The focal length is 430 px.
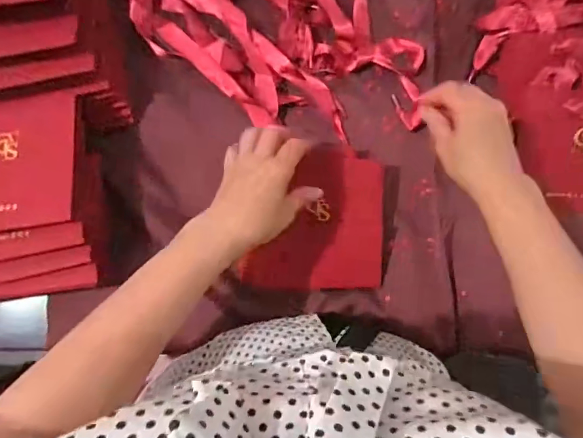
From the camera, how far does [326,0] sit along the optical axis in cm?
48.9

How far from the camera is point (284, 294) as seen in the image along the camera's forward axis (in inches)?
18.51

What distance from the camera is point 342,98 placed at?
1.680 feet

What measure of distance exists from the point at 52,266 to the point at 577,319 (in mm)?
471

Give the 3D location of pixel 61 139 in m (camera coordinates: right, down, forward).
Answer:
(-0.263, -0.091, 0.515)

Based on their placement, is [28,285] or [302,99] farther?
[302,99]

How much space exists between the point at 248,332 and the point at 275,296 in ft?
0.21

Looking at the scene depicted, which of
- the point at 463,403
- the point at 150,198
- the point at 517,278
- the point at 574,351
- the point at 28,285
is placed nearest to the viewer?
the point at 463,403

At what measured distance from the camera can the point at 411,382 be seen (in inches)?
8.98

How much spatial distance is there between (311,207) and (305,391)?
0.26m

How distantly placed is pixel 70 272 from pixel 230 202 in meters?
0.19

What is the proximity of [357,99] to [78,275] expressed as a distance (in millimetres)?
357

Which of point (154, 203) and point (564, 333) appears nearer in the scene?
point (564, 333)

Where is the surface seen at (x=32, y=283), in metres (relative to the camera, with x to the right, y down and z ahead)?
(-0.255, 0.064, 0.443)

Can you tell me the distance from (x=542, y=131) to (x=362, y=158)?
20.1cm

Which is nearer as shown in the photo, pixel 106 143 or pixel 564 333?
pixel 564 333

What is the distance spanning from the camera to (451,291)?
462 mm

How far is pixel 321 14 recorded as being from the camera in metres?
0.51

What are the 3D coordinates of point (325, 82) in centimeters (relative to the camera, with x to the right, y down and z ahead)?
(4.1, -16.3, 51.3)

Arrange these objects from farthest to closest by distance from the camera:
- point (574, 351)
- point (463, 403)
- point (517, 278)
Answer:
point (517, 278) → point (574, 351) → point (463, 403)

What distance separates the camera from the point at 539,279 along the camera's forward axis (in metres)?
0.34

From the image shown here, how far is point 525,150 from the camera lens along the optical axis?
478 millimetres

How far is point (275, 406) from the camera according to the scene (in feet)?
0.67
